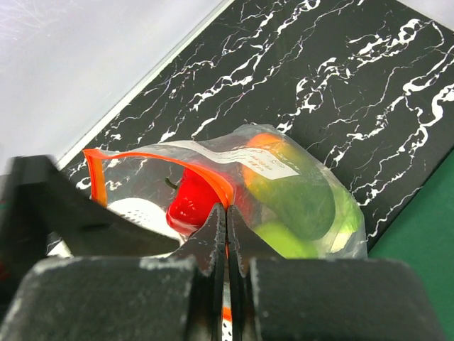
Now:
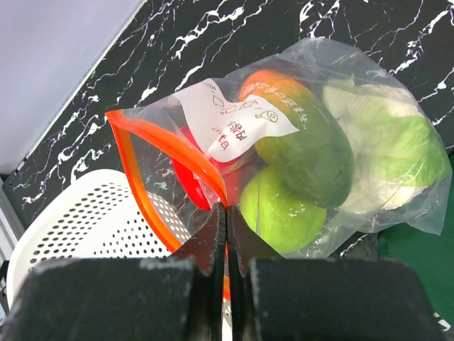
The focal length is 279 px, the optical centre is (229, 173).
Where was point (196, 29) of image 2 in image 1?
[212, 88]
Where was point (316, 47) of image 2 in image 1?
[309, 113]
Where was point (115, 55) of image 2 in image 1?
[139, 102]
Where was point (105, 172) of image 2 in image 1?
[134, 200]
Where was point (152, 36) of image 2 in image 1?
[174, 90]
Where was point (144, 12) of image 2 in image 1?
[168, 70]
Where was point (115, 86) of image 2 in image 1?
[137, 128]
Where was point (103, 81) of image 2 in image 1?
[126, 122]
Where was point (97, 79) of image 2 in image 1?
[121, 121]
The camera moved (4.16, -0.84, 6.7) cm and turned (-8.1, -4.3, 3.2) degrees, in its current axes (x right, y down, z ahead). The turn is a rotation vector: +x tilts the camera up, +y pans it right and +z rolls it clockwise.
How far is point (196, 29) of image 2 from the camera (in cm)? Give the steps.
In image 1: (212, 88)
Lens distortion: small
With the camera's turn undone = (212, 88) rotated by (8.1, 4.3, -3.2) degrees = (227, 43)
Shift in x = 227 − 196 = 31 px
Pixels from centre = 227 − 229 = -2 px
Depth = (focal length × move right − pixels from centre × move ahead) ÷ shift = (279 × 4.16 − (-2) × 6.7) ÷ 31 = (1160.64 − (-13.4)) ÷ 31 = 1174.04 ÷ 31 = 37.9 cm
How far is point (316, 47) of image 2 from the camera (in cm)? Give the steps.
In image 1: (309, 113)
Lens distortion: small
With the camera's turn undone = (309, 113) rotated by (8.1, 4.3, -3.2) degrees = (331, 63)
Shift in y = 63 − 47 = 16 px
Pixels from centre = 63 − 173 = -110 px
Depth = (focal length × move down − pixels from centre × move ahead) ÷ shift = (279 × (-0.84) − (-110) × 6.7) ÷ 16 = (-234.36 − (-737)) ÷ 16 = 502.64 ÷ 16 = 31.4 cm
